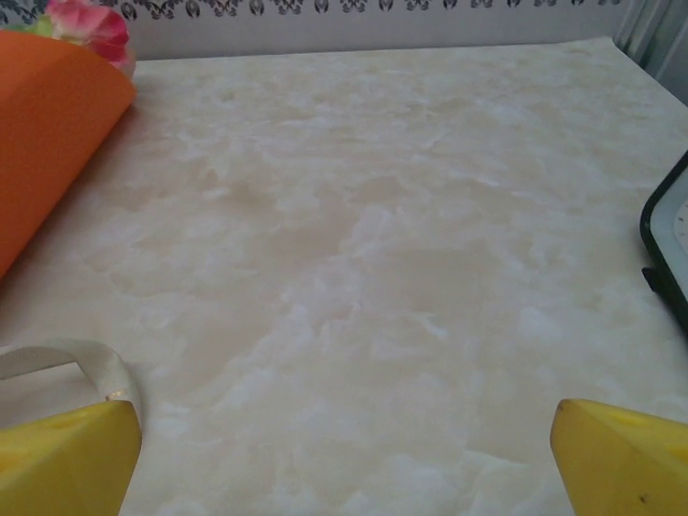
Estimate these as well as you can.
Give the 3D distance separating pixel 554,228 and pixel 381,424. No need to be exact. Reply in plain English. Looks like 0.16 m.
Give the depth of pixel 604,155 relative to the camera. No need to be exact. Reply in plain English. About 0.29 m.
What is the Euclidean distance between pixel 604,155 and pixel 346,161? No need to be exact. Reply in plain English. 0.18 m
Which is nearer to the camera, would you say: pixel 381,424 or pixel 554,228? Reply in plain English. That's pixel 381,424.
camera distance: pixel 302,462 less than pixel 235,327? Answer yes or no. yes
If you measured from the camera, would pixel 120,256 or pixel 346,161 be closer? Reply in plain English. Pixel 120,256, it seems.
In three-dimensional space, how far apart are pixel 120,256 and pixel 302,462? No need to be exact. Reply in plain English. Straight line: 0.16 m.
